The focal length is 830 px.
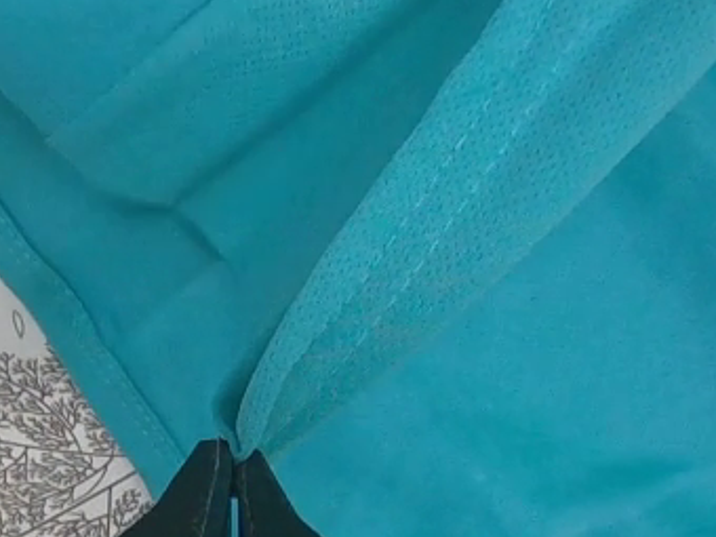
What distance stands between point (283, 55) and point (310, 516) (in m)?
0.12

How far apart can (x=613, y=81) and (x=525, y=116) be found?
18 mm

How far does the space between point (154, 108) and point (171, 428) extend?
81mm

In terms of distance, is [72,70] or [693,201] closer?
[72,70]

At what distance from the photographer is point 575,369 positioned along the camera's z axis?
23.6 cm

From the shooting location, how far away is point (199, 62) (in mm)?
176

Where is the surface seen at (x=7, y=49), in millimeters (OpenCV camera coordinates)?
(-72, -45, 167)

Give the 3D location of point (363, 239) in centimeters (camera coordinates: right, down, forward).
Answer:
(0.1, -0.6, 17.3)

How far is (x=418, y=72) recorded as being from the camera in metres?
0.19

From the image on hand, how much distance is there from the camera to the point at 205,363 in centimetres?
20.0

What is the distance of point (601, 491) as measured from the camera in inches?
9.64

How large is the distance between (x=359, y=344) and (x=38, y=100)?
0.279ft

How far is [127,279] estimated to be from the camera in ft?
0.65

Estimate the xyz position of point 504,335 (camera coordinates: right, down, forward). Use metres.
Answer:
(0.038, 0.018, 0.228)

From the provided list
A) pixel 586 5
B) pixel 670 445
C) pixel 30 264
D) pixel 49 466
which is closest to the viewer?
pixel 586 5

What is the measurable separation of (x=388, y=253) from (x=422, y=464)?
0.258 ft

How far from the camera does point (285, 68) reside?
0.597 ft

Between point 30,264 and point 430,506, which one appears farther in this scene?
point 430,506

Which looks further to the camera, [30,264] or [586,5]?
[30,264]

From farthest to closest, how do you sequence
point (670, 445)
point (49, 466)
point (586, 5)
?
point (670, 445)
point (49, 466)
point (586, 5)

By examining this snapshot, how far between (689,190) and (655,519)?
97 millimetres

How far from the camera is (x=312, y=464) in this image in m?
0.22

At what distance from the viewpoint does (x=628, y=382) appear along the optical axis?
241 millimetres
